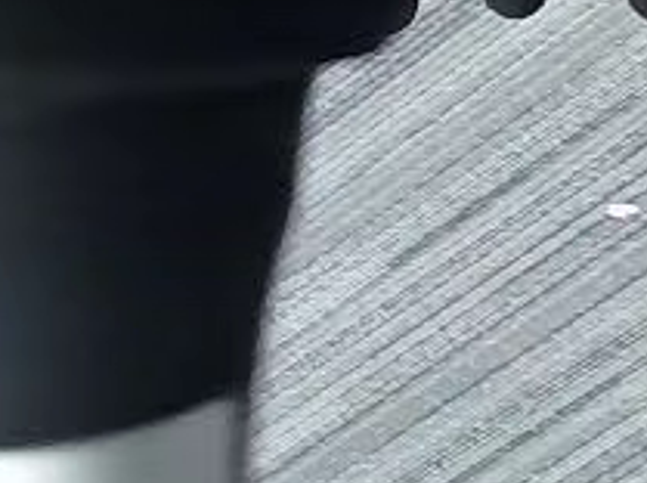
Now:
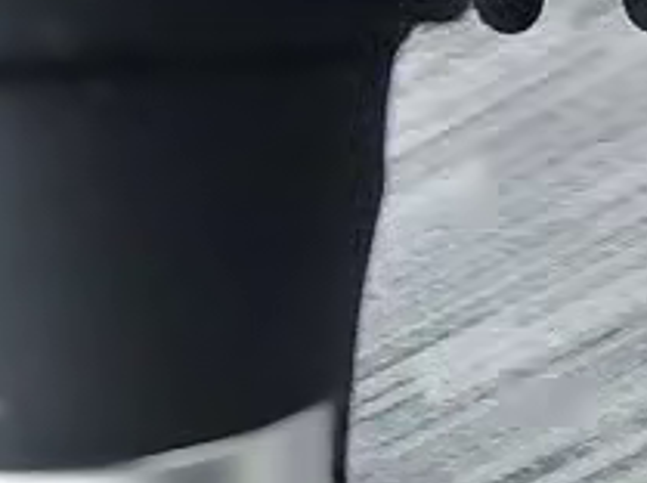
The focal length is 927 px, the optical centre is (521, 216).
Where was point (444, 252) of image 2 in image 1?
hidden
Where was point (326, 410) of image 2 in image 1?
on the gripper
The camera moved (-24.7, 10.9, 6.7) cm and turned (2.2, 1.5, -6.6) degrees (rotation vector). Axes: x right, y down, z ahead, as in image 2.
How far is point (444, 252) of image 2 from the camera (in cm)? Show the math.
In image 1: hidden, so can't triangulate
Depth ≈ 63.3 cm
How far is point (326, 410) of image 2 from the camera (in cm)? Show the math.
In image 1: it moves with the camera, so can't triangulate
Depth ≈ 6.2 cm
